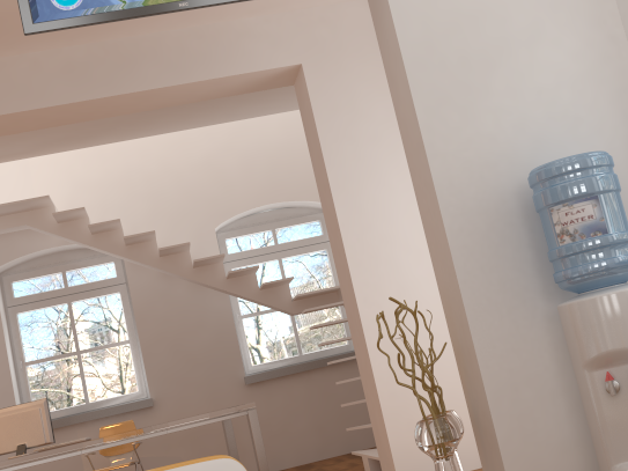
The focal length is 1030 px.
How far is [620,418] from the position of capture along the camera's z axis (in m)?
4.21

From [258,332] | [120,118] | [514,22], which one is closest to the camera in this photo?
[514,22]

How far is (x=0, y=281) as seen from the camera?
1092 centimetres

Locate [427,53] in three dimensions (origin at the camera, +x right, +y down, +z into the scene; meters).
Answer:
(0.53, -0.85, 4.75)

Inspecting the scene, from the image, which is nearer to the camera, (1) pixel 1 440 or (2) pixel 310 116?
(2) pixel 310 116

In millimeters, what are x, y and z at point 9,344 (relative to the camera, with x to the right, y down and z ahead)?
(-3149, 1122, 10766)

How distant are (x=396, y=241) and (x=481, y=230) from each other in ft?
8.13

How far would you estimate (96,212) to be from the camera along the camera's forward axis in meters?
10.8

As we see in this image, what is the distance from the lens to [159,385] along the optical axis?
10617 mm

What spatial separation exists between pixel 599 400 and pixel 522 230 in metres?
0.85

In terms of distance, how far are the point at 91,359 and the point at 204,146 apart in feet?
10.7

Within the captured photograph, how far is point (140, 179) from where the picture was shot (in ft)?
35.9

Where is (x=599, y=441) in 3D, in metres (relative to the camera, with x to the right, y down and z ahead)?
(1.18, 0.85, 4.26)

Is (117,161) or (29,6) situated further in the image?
(117,161)

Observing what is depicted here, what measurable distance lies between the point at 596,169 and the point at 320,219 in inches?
285

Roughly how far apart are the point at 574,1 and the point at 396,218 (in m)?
2.56

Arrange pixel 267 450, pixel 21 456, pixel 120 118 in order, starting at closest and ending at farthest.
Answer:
pixel 21 456
pixel 120 118
pixel 267 450

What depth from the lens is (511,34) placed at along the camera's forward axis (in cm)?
483

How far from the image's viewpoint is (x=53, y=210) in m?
10.1

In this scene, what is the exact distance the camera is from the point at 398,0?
4.78 m

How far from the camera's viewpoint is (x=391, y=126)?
23.8ft

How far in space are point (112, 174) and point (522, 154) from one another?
6.92 meters

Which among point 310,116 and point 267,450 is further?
point 267,450
